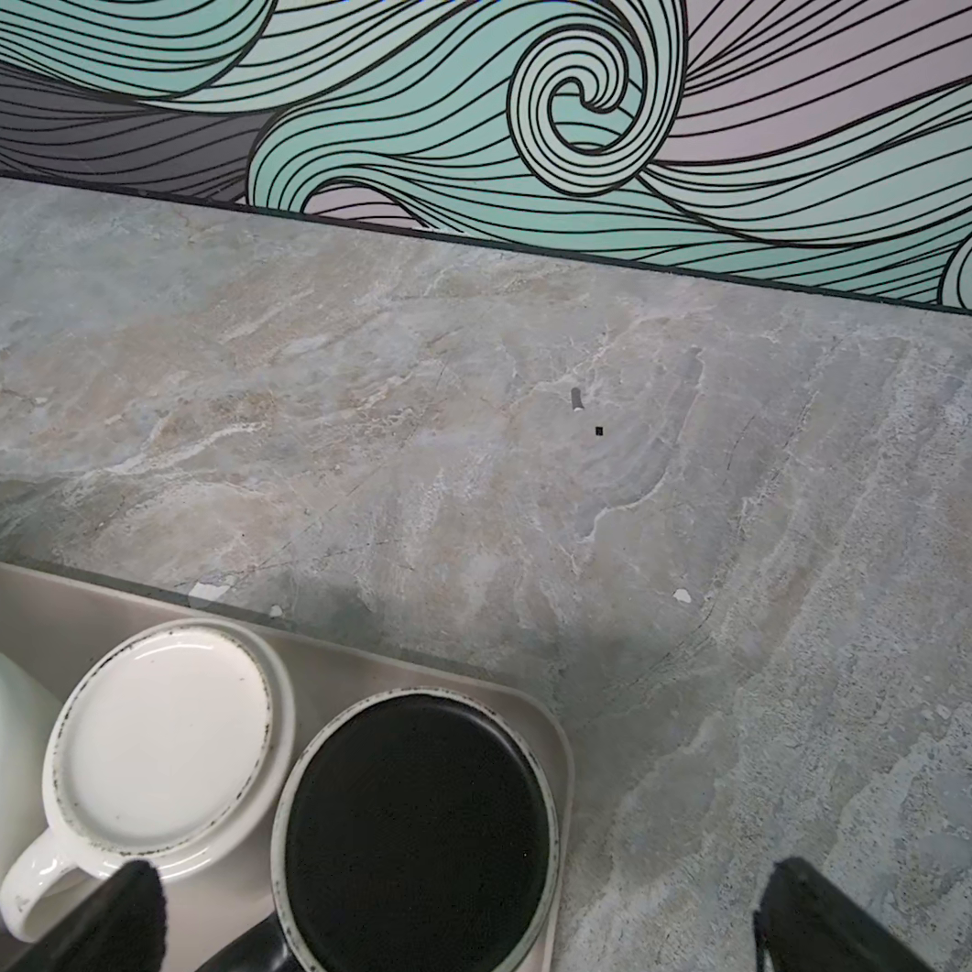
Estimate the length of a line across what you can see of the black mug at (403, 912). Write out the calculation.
Physical span ≈ 7.0 cm
Edges: (271, 845), (515, 969)
Span in the image = √((515 - 271)² + (969 - 845)²) = 274 px
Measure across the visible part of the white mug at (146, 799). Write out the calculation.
Physical span ≈ 7.2 cm
Edges: (90, 669), (180, 877)
Span in the image = √((180 - 90)² + (877 - 669)²) = 227 px
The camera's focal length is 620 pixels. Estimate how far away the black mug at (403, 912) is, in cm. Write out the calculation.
Distance = focal length · physical span / span in the image = 620 · 7.0 / 274 = 15.8 cm
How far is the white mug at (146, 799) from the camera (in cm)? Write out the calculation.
Distance = focal length · physical span / span in the image = 620 · 7.2 / 227 = 19.7 cm
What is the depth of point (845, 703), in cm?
28.9
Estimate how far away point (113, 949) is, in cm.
8.1
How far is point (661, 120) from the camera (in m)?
0.422
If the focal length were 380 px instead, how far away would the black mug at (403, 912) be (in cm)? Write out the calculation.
Distance = focal length · physical span / span in the image = 380 · 7.0 / 274 = 9.7 cm
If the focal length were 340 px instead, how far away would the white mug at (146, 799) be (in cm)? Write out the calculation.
Distance = focal length · physical span / span in the image = 340 · 7.2 / 227 = 10.8 cm
